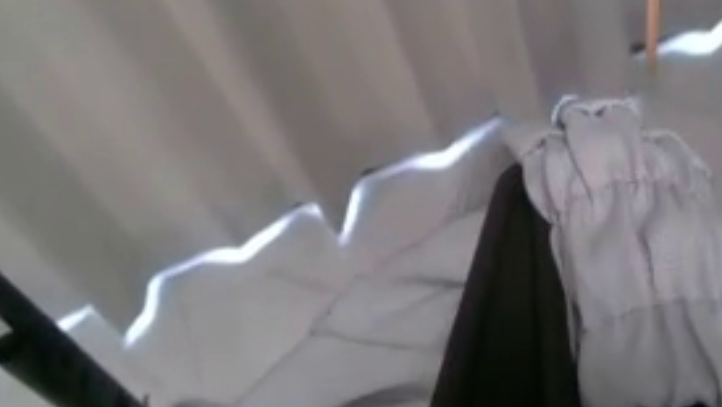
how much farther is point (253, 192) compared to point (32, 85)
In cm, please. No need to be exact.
24 centimetres

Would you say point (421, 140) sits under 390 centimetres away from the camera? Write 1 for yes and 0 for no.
1

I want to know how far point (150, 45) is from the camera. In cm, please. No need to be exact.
130 centimetres

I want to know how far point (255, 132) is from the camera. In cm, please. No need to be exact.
144 centimetres

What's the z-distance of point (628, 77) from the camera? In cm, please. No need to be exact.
152 centimetres

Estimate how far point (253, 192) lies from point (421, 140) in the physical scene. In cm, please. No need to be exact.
32 centimetres

